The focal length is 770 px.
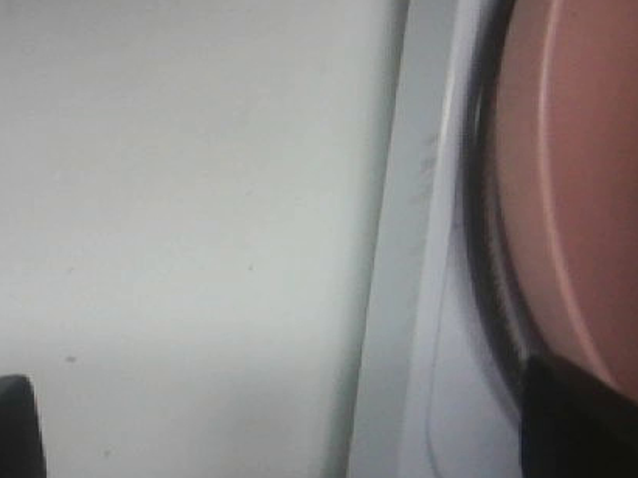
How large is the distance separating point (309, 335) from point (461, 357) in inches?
2.01

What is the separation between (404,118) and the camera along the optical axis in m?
0.251

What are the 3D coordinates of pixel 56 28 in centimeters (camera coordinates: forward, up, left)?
(22.1, 6.1, 7.6)

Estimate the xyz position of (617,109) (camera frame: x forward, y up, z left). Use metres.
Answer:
(0.262, 0.043, -0.097)

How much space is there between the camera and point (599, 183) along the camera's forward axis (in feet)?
0.853

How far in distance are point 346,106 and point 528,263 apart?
0.088 m

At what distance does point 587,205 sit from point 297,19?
112mm

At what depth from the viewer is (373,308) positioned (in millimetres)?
251

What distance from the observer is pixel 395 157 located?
0.253 m

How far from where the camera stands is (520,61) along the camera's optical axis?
0.689 ft

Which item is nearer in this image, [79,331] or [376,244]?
[79,331]

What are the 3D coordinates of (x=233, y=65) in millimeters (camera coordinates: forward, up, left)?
(246, 55, 27)

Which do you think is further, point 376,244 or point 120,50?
point 376,244

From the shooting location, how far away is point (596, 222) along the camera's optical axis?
259mm

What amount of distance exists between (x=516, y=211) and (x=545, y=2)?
5.5 centimetres

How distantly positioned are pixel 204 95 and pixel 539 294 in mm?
116

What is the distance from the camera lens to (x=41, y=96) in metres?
0.220

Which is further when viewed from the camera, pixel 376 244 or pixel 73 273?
pixel 376 244

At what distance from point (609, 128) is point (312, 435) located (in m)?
0.141

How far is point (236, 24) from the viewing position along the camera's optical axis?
246 mm

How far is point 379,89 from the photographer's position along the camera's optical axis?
0.270 meters
